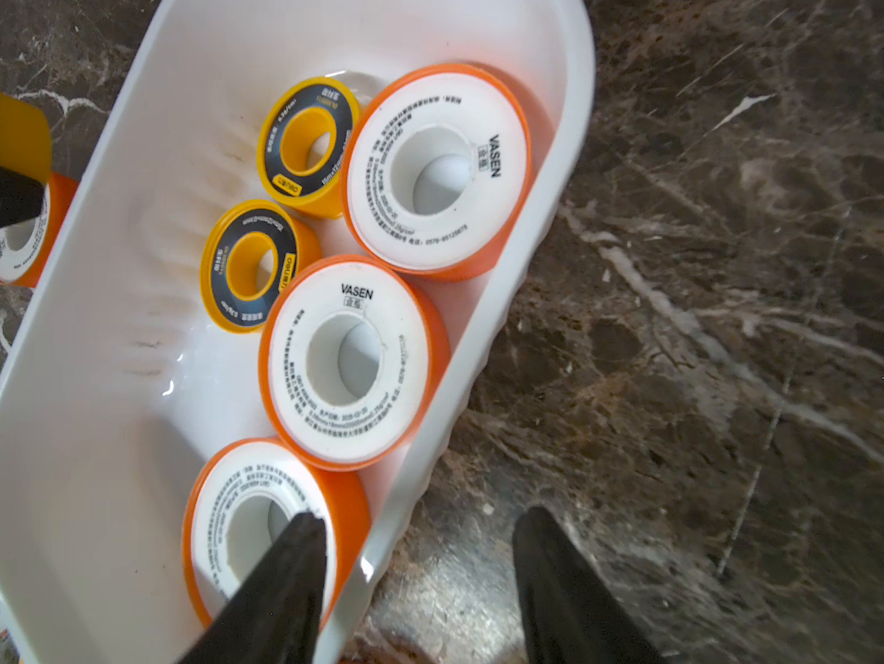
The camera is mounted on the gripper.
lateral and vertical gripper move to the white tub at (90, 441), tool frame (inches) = 6.2 to the left, then 2.2 down
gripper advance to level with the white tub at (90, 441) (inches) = 3.2
